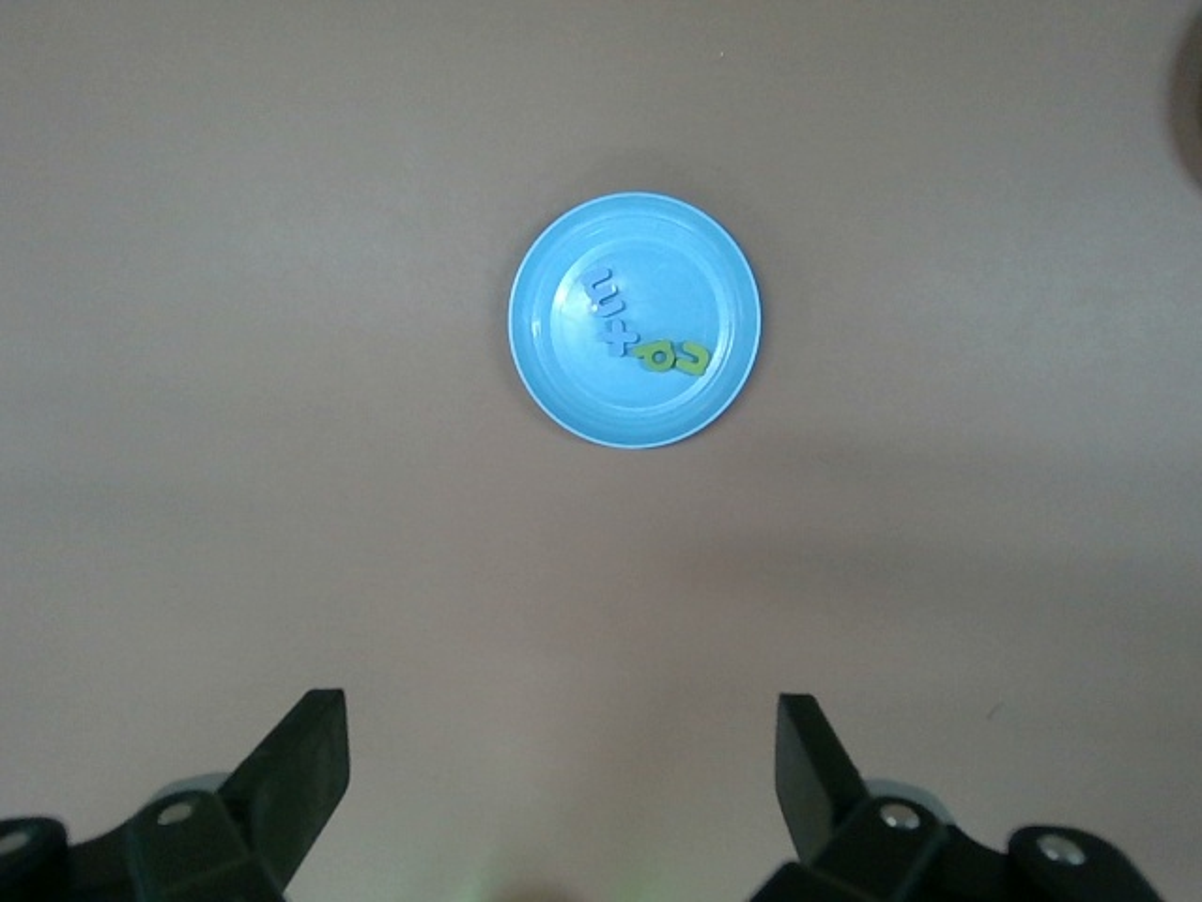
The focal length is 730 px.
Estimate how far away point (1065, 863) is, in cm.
9.2
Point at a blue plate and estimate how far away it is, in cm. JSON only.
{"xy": [635, 299], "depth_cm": 59.0}
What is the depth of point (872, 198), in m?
0.58
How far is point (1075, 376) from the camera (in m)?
0.59
